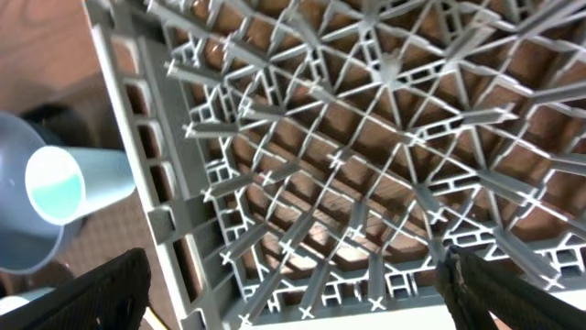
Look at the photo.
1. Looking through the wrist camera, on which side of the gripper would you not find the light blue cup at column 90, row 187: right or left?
Right.
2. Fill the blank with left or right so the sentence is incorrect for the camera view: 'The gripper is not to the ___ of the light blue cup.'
Right.
